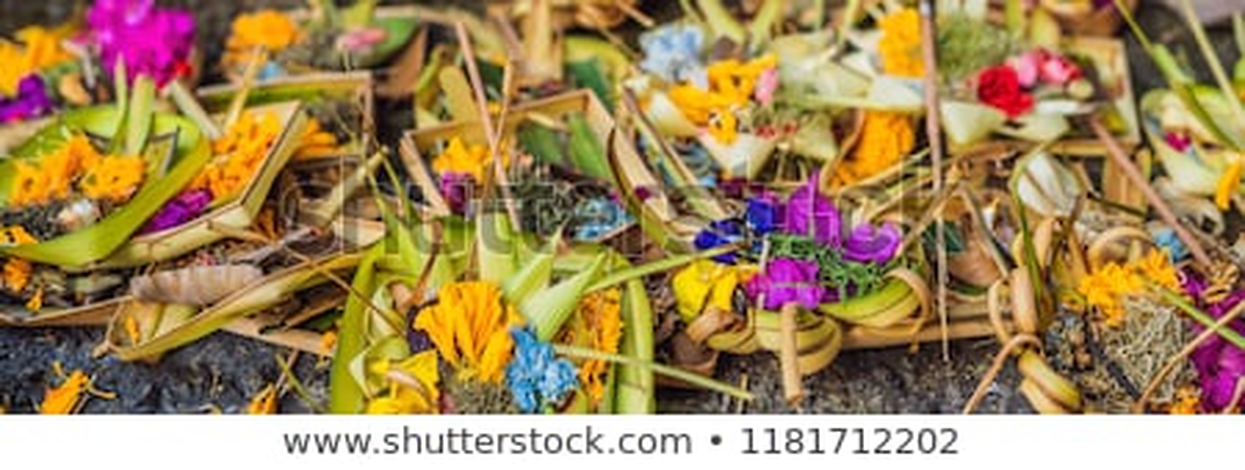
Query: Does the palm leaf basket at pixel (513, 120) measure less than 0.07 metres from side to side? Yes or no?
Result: No
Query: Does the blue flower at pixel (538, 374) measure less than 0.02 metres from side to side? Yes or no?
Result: No
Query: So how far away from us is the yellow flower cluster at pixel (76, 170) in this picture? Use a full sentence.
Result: The camera is separated from the yellow flower cluster at pixel (76, 170) by 1.52 metres.
